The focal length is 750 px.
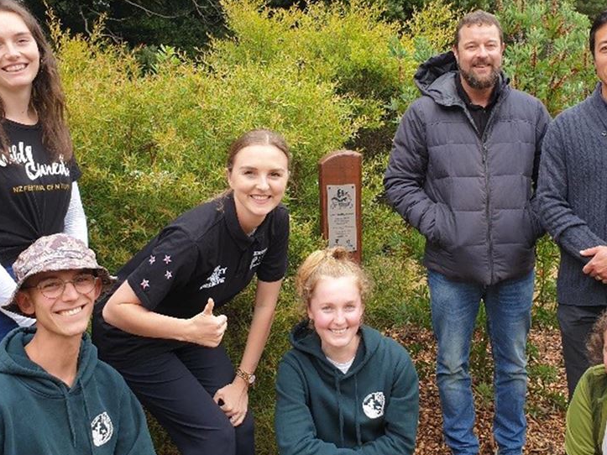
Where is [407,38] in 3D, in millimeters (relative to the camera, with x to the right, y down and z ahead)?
(966, -1756, 6899)

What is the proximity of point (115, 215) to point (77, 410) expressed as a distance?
5.25 ft

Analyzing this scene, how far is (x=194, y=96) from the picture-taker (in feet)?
12.8

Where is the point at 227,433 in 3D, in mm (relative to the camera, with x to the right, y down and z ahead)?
(-279, 765, 2792)

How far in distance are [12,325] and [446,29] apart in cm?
587

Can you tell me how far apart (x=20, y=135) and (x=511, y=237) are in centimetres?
203

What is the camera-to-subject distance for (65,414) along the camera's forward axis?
87.5 inches

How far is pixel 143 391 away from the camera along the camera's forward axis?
2.84 meters

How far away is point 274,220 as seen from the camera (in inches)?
117

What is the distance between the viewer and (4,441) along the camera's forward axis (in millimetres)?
2073

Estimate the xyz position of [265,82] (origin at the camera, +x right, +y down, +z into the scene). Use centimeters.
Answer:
(-20, -77, 402)

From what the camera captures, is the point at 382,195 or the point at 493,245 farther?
the point at 382,195

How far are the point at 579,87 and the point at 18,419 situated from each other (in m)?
3.36

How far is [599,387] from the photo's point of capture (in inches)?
105

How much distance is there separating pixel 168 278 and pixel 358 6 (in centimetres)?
588

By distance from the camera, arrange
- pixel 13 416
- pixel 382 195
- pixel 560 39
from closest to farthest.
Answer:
1. pixel 13 416
2. pixel 560 39
3. pixel 382 195

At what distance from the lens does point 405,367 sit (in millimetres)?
2907

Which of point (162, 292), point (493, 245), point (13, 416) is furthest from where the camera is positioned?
point (493, 245)

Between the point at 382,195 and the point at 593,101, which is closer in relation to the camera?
the point at 593,101

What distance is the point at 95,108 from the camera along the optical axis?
3810 mm

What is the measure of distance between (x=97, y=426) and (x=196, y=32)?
12.1 meters

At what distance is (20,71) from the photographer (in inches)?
105

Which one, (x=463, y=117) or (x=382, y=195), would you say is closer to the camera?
(x=463, y=117)
